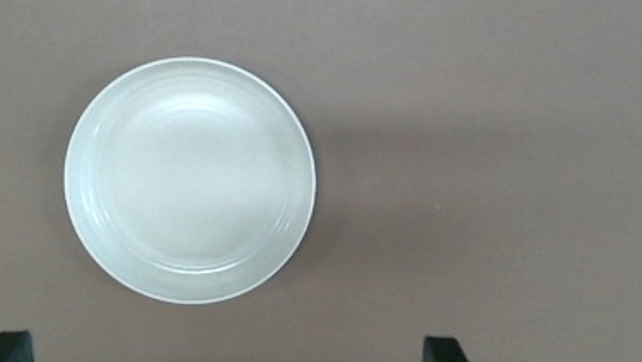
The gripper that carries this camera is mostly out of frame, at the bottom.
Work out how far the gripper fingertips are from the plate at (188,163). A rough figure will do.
381 mm.

